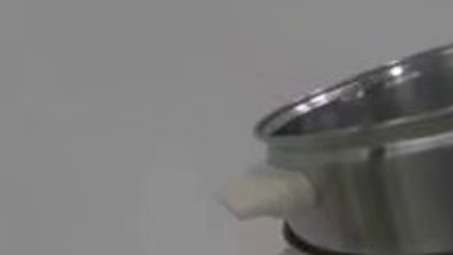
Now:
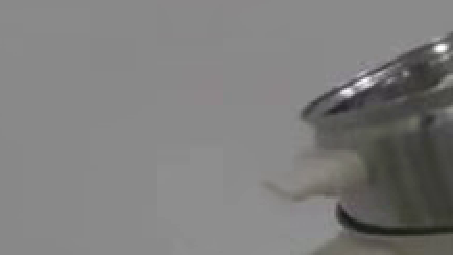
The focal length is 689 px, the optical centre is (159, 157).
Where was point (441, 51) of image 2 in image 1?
[396, 73]
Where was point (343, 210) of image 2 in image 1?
[290, 228]
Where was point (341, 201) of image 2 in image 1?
[288, 220]
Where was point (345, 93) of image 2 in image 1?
[300, 108]
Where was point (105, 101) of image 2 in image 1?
[63, 93]
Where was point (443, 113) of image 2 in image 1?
[393, 147]
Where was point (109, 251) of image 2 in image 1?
[57, 244]
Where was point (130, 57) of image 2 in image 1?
[92, 51]
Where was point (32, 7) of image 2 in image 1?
out of view
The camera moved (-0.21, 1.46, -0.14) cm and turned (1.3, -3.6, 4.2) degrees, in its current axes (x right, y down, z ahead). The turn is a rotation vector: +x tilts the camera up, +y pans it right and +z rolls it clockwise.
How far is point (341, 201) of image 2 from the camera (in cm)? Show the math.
Same point in image 1: (288, 220)
Lens distortion: small
Corrected for the turn = (288, 220) rotated by (-1.3, 3.6, -4.2) degrees = (339, 225)
Disparity in y = 225 - 201 = 24 px
Pixels from centre = 225 - 157 = 68 px
Depth = (focal length * move down - pixels from centre * move ahead) / disparity = (689 * 1.46 - 68 * (-0.14)) / 24 = (1005.94 - (-9.52)) / 24 = 1015.46 / 24 = 42.3 cm
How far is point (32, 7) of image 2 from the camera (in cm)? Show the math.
Same point in image 1: out of view, so can't triangulate
Depth ~ 68.0 cm
